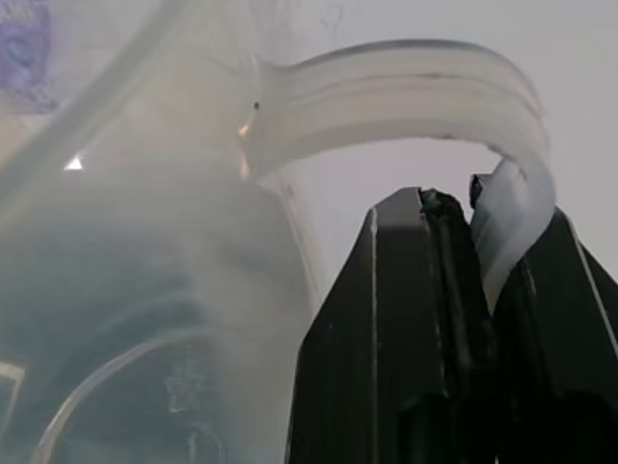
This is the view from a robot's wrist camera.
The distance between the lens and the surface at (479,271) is 2.7 inches.
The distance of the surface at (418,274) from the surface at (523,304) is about 0.4 inches.
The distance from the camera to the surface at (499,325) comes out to 2.6 inches.
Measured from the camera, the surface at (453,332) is 2.5 inches away.
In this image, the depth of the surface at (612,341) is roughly 2.3 inches.
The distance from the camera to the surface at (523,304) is 2.4 inches.
